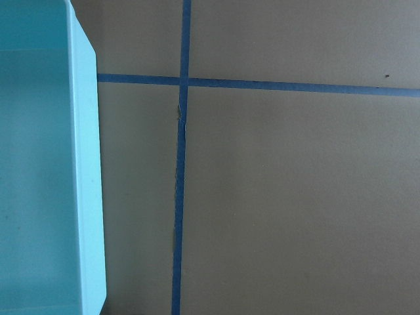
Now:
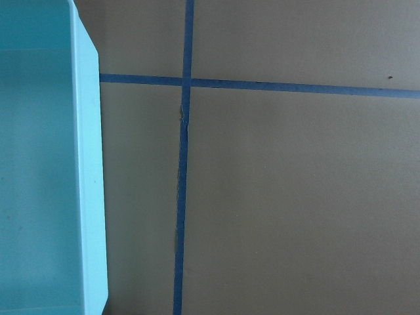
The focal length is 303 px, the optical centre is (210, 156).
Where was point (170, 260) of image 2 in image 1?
[168, 259]
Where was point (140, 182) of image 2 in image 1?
[138, 181]
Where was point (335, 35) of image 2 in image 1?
[332, 34]
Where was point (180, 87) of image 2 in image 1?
[178, 87]
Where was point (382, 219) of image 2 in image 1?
[379, 217]
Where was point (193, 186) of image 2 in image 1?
[191, 185]
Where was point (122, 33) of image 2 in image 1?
[119, 33]
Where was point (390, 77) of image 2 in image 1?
[387, 76]
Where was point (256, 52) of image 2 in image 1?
[253, 52]
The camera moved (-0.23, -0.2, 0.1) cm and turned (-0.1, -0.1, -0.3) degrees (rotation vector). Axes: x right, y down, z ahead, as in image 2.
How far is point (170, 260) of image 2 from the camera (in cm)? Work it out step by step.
In image 1: (168, 259)
Lens distortion: small
Without the rotation = (168, 259) rotated by (0.1, 0.1, 0.3) degrees = (168, 258)
Parallax in x = 168 - 170 = -2 px, too small to triangulate
Estimated depth ≈ 36.7 cm
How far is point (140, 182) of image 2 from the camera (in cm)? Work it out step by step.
In image 1: (138, 181)
Lens distortion: small
Without the rotation = (138, 181) rotated by (0.1, 0.1, 0.3) degrees = (138, 180)
Parallax in x = 138 - 140 = -2 px, too small to triangulate
Estimated depth ≈ 36.6 cm
